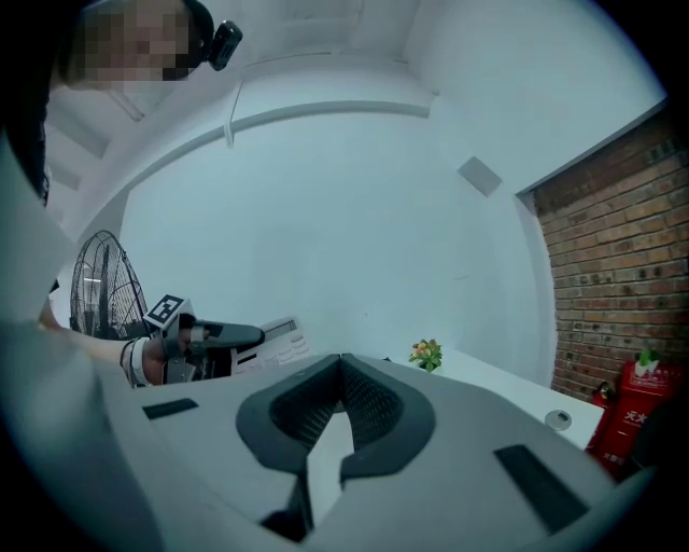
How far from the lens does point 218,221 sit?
2.075 feet

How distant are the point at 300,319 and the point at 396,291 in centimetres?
39.7

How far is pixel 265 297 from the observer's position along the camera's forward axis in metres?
0.608

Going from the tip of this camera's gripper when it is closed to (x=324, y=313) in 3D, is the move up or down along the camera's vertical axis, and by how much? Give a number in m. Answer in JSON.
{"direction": "down", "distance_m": 0.096}

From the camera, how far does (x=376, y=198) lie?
2.261 ft

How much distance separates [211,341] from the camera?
181 millimetres

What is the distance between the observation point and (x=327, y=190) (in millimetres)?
680

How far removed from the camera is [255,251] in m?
0.627

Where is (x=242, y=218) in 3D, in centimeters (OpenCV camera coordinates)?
(-45.9, -25.3, 64.1)

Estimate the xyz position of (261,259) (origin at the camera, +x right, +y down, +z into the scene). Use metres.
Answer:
(-0.345, -0.063, 0.625)

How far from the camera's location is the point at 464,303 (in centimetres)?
65.8

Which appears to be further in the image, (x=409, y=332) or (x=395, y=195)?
(x=395, y=195)

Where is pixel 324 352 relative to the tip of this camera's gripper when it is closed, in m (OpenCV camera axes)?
(-0.072, 0.248, 0.490)

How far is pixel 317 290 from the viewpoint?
2.048 feet

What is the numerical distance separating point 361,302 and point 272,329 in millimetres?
426

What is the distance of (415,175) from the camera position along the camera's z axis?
28.44 inches

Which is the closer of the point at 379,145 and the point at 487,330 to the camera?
the point at 487,330

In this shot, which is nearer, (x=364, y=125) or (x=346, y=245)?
(x=346, y=245)

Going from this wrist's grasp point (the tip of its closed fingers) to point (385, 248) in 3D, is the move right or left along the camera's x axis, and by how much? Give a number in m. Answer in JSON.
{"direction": "right", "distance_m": 0.178}

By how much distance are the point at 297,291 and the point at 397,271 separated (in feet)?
1.353

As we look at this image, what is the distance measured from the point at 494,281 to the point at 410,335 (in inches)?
22.28

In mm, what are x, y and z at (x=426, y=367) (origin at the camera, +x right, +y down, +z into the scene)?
(262, 296, 448)

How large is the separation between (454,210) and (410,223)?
0.945 feet

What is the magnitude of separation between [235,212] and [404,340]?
932 mm

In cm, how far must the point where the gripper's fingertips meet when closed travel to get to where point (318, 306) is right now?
52.4
